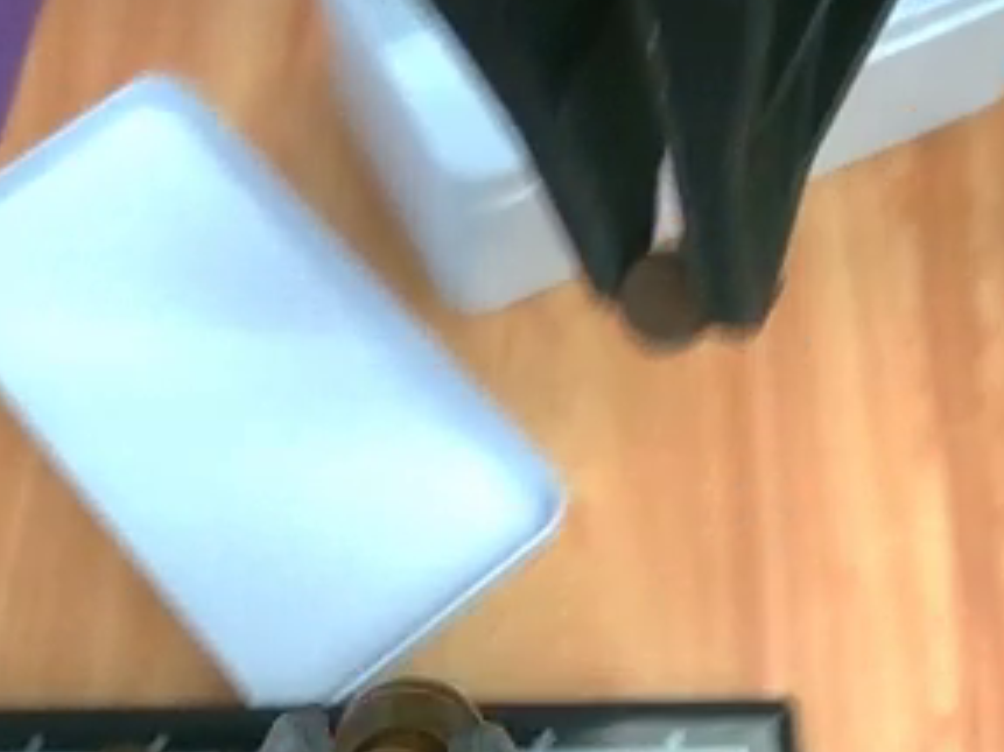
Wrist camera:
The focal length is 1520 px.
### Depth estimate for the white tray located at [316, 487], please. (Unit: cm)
41.2 centimeters

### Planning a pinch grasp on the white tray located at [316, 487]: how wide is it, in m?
0.101 meters

